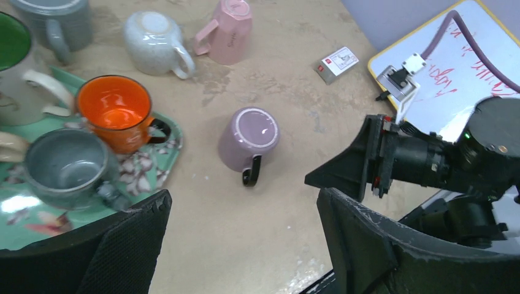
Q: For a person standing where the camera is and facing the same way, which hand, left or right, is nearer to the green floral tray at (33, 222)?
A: left
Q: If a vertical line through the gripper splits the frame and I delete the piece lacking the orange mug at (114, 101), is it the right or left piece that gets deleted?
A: right
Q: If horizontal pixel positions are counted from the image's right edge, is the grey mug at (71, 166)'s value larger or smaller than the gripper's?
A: larger
